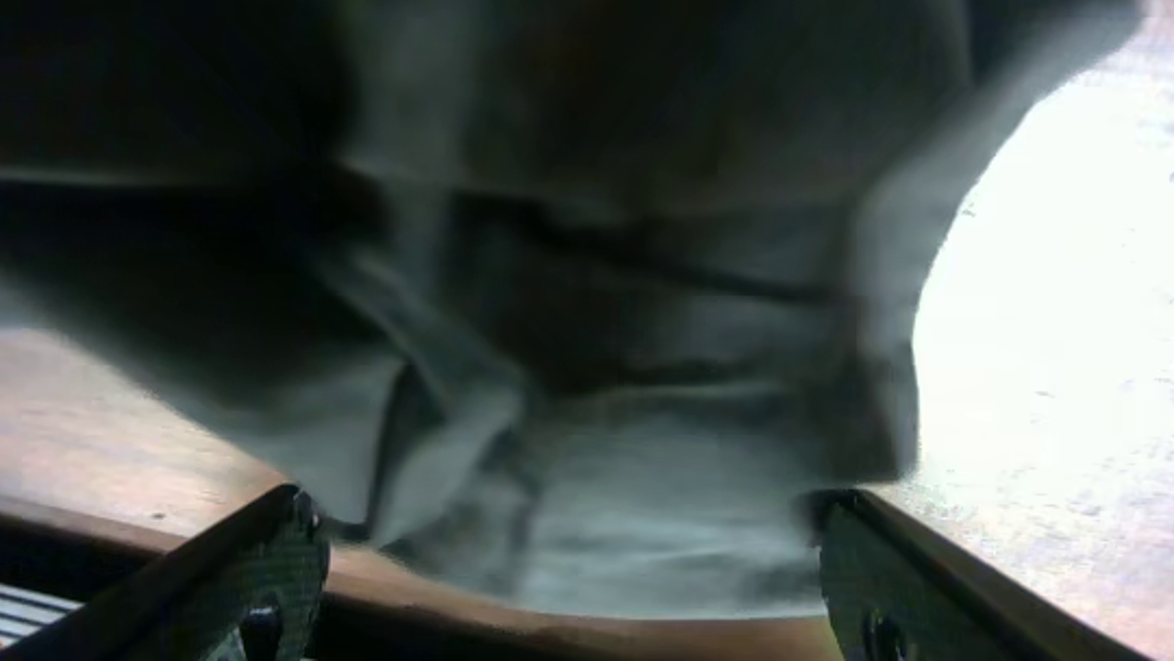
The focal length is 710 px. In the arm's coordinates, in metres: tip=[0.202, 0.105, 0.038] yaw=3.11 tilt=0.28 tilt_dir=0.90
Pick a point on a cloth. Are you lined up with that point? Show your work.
Cloth: at (470, 164)
Where the gripper would land: (612, 321)
Gap right in the picture ~ -0.026 m
Gap up in the picture ~ 0.027 m
Picture right, in the arm's axes = (cos(yaw), sin(yaw)) = (cos(3.11), sin(3.11)) = (-1.000, 0.032)
Picture up, in the arm's axes = (-sin(yaw), cos(yaw)) = (-0.032, -1.000)
Move = gap right * picture right + gap up * picture up = -0.026 * (-1.000, 0.032) + 0.027 * (-0.032, -1.000) = (0.025, -0.028) m
New position = tip + move = (0.202, 0.105) + (0.025, -0.028) = (0.227, 0.077) m
Length of the move = sqrt(0.025**2 + (-0.028)**2) = 0.038 m
Lined up (within 0.02 m)? 0.038 >= 0.02, so no
